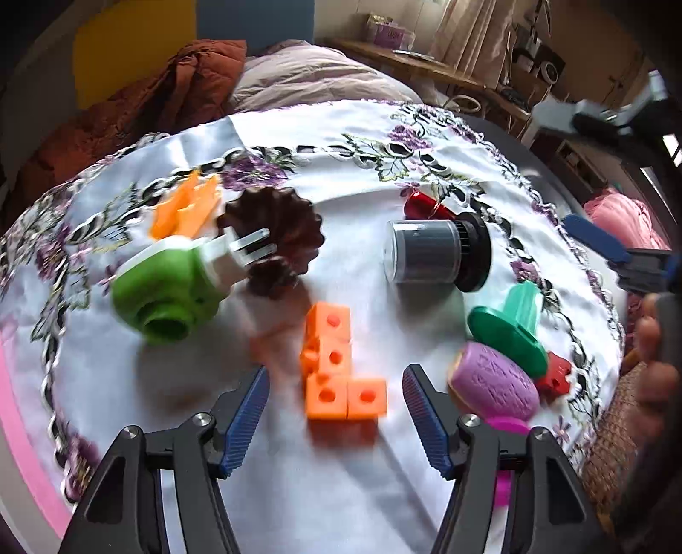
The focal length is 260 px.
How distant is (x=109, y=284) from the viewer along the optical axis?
0.14 meters

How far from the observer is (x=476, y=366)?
0.441ft

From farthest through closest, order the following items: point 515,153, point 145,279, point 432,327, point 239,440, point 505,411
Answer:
1. point 515,153
2. point 432,327
3. point 505,411
4. point 145,279
5. point 239,440

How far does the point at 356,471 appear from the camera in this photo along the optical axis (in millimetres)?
119

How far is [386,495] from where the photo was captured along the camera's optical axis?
0.369ft

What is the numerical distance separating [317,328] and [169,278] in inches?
2.99

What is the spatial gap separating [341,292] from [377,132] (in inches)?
9.39

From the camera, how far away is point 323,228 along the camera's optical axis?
0.19 m

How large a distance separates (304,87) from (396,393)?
496mm

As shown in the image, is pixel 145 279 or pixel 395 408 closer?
pixel 145 279

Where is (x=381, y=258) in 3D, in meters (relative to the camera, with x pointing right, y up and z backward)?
(0.034, 0.029, -0.190)

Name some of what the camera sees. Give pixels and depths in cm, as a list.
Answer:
- desk (353, 170): 23.5 cm
- orange cubes (336, 366): 12.8 cm

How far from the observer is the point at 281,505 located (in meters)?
0.10

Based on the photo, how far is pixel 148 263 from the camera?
3.84 inches

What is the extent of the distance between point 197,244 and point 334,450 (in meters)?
0.12

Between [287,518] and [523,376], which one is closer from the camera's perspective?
[287,518]

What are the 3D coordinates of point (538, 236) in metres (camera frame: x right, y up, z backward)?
(0.254, 0.077, -0.248)

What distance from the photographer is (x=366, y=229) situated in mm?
201
